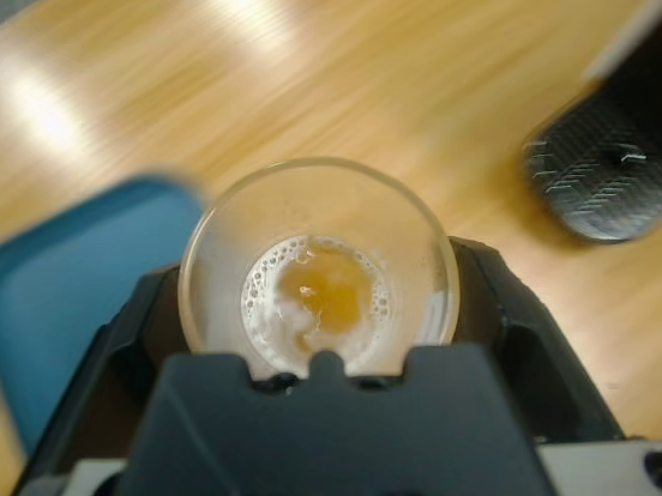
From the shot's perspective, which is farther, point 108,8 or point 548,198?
point 108,8

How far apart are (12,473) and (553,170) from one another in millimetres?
377

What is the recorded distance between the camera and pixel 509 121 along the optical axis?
0.829 feet

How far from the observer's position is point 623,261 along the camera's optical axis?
229 millimetres

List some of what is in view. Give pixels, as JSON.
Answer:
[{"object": "clear glass tumbler", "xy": [319, 261]}]

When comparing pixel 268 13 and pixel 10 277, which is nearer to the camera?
pixel 10 277

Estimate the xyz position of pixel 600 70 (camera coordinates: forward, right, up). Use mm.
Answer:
(261, 188, 124)

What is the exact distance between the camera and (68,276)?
229mm

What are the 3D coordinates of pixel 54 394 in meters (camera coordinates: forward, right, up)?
(0.211, -0.174, -0.092)

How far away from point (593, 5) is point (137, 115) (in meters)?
0.34

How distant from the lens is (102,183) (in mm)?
245

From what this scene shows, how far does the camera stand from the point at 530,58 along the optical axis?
0.26m

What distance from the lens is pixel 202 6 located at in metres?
0.28

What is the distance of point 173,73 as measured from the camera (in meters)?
0.27

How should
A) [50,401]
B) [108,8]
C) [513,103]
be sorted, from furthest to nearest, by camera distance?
[108,8] > [513,103] > [50,401]

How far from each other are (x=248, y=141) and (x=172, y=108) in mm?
62

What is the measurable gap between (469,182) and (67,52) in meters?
0.31

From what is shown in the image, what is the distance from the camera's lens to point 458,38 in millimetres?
269
